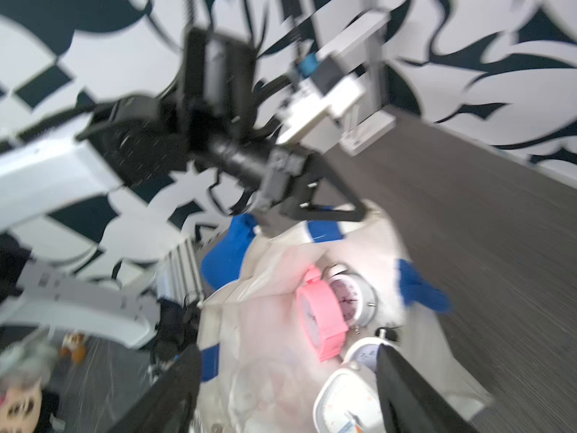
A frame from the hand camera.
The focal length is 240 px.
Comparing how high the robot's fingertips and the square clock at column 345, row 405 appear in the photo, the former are higher.
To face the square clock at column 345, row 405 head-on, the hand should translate 5 cm right and 20 cm down.
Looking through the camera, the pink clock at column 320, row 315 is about 36 cm away.
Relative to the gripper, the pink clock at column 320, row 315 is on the right.
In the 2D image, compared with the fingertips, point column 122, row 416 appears lower.
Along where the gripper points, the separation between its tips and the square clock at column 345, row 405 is 9 cm.
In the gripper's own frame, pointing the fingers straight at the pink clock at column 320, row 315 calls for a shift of 3 cm right and 20 cm down.
